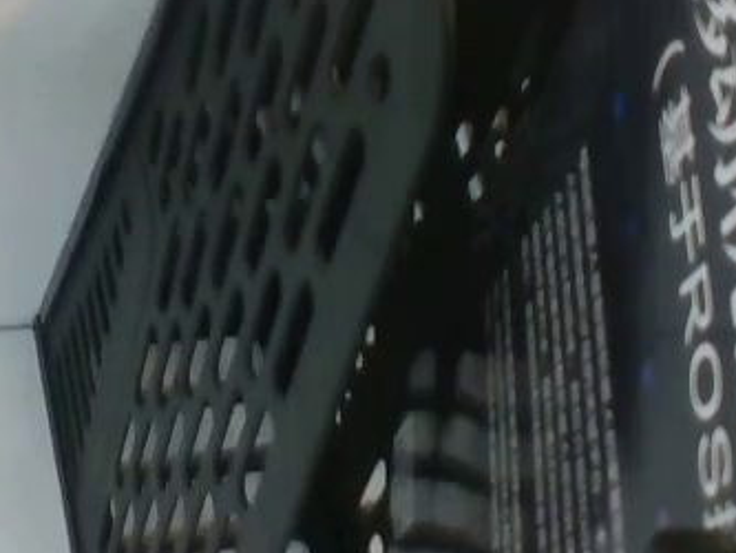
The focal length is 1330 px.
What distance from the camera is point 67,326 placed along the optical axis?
16.96 inches

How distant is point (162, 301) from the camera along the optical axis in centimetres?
34.1

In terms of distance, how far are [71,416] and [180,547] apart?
116 mm

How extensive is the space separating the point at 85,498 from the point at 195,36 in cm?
17.4

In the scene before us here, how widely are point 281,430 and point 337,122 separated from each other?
0.07 meters

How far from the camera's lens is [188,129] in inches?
12.25

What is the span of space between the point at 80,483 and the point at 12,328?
76mm

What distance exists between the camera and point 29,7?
1.038 feet

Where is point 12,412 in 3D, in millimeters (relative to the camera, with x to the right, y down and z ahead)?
(-123, 47, 456)

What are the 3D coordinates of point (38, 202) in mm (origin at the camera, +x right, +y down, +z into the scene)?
(-99, -22, 397)

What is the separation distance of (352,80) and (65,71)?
0.14 metres

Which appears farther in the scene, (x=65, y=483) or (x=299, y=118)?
(x=65, y=483)

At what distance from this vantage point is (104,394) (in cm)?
39.3

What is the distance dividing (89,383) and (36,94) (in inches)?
4.03

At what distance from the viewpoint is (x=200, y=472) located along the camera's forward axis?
315 millimetres

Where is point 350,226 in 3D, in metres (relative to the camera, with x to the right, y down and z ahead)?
(-0.003, -0.009, 0.230)

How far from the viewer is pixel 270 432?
27.3cm

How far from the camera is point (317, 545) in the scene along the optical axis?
44.2 centimetres

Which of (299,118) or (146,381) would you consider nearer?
(299,118)

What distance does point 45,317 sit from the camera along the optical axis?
0.46m
